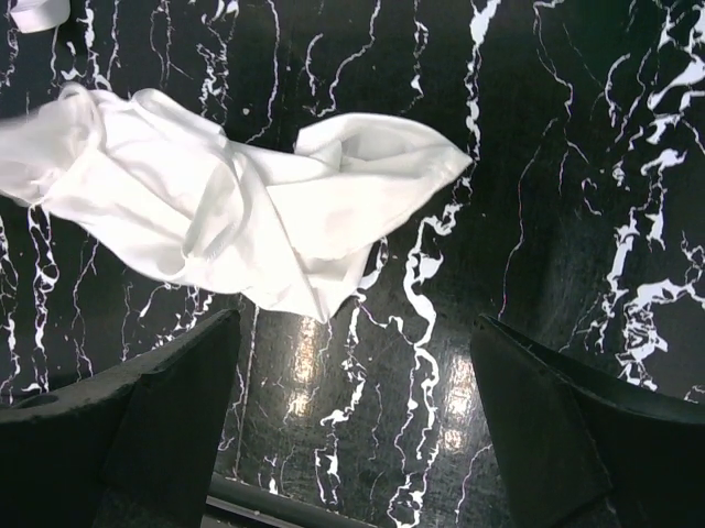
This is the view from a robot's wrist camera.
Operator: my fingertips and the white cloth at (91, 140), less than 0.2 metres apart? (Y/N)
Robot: N
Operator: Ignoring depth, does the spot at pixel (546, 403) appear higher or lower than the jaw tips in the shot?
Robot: lower
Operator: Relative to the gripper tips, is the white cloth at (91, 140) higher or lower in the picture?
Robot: higher
